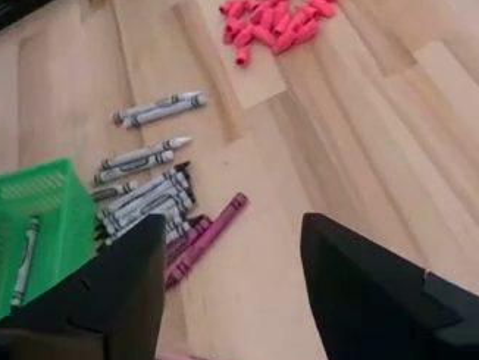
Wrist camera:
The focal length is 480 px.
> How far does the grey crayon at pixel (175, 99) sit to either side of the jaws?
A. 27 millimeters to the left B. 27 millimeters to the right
A.
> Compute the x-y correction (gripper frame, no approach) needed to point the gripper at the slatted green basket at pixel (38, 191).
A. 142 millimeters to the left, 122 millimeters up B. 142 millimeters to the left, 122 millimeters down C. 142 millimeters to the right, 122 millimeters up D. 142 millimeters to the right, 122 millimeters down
B.
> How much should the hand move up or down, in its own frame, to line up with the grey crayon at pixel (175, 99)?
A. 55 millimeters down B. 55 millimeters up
A.
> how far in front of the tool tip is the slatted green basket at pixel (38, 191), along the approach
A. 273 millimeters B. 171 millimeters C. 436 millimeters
A.
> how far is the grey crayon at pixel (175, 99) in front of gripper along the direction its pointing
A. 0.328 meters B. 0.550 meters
A.
